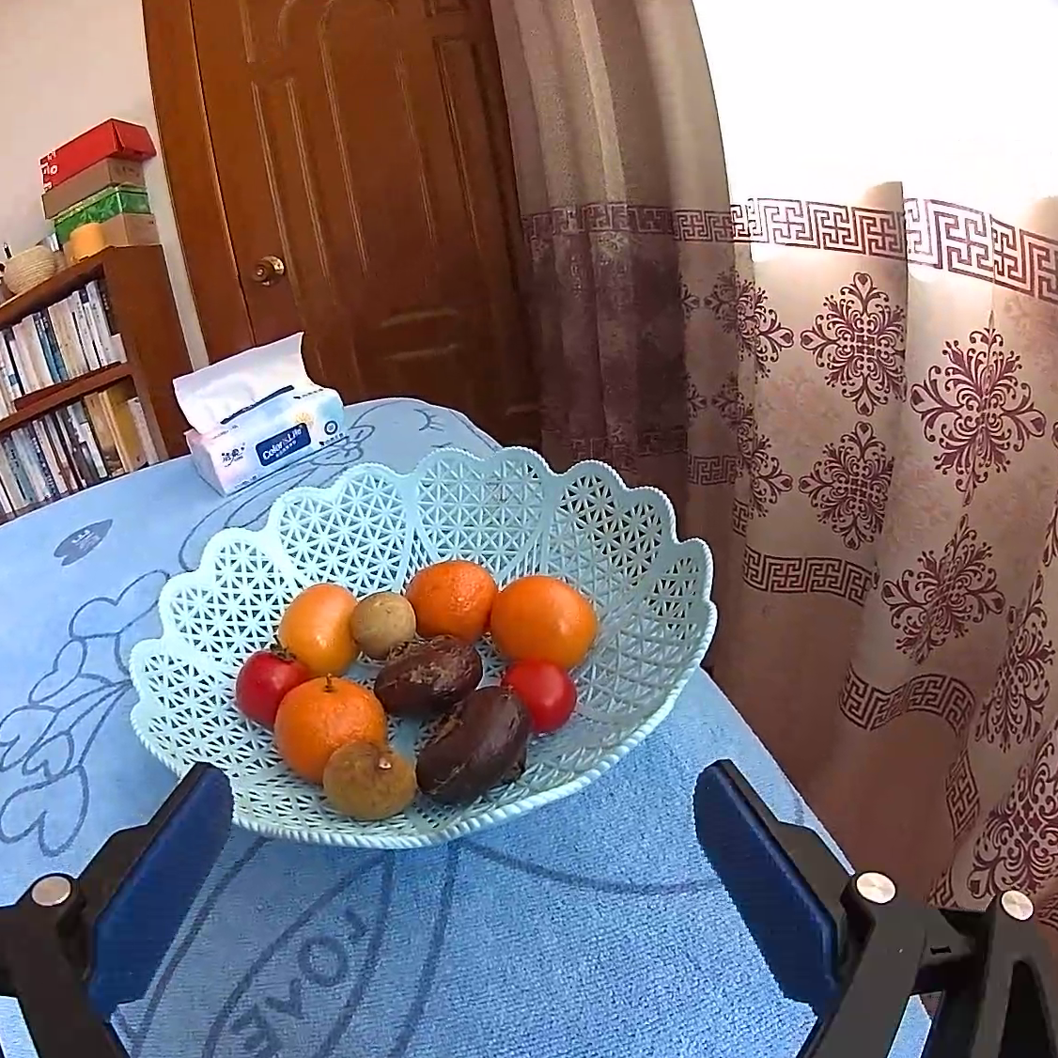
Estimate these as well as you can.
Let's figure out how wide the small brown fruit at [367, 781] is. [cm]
around 2.8 cm

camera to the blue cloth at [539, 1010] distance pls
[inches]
around 4.9 in

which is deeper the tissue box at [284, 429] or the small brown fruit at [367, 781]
the tissue box

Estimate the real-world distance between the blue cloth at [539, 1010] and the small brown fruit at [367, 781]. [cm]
around 8.2 cm

